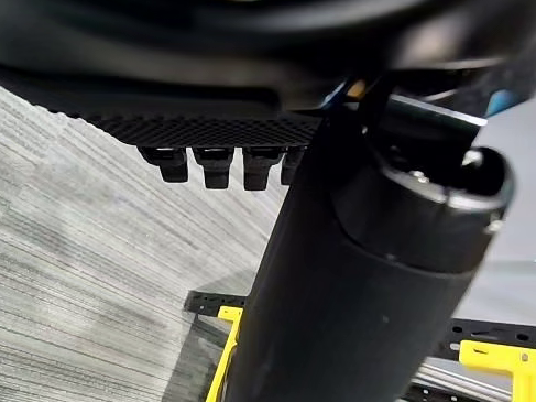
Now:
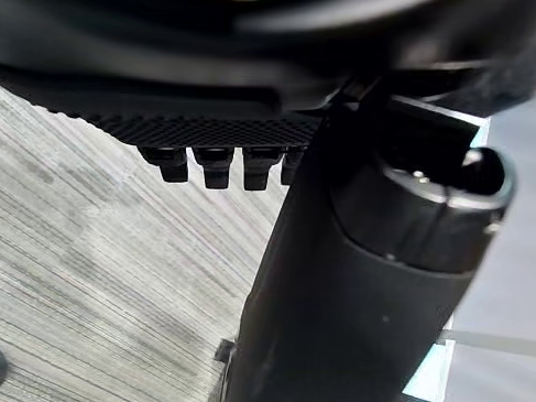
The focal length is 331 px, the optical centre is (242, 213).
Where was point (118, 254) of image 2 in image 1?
[66, 215]
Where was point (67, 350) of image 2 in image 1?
[24, 315]
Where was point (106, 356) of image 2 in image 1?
[67, 317]
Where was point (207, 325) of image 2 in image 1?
[174, 280]
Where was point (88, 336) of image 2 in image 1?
[45, 299]
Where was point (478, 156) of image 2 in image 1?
on the gripper
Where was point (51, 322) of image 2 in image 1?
[1, 288]
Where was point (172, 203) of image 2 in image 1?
[119, 158]
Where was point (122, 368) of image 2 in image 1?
[87, 327]
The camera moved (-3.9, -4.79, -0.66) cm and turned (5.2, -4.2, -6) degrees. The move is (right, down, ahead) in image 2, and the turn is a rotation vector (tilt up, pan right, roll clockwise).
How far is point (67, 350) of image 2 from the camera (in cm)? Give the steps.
Same point in image 1: (24, 315)
Lens distortion: small
Corrected for the turn = (24, 315) rotated by (-5.2, 4.2, 6) degrees = (41, 321)
Shift in y = 321 - 350 = -29 px
Pixels from centre = 321 - 213 = 108 px
Depth = (focal length × move down - pixels from centre × move ahead) / shift = (331 × (-4.79) - 108 × (-0.66)) / (-29) = (-1585.49 - (-71.28)) / (-29) = -1514.21 / (-29) = 52.2 cm
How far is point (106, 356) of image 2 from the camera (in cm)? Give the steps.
Same point in image 1: (67, 317)
Lens distortion: small
Corrected for the turn = (67, 317) rotated by (-5.2, 4.2, 6) degrees = (81, 329)
Shift in y = 329 - 356 = -27 px
Pixels from centre = 329 - 213 = 116 px
Depth = (focal length × move down - pixels from centre × move ahead) / shift = (331 × (-4.79) - 116 × (-0.66)) / (-27) = (-1585.49 - (-76.56)) / (-27) = -1508.93 / (-27) = 55.9 cm
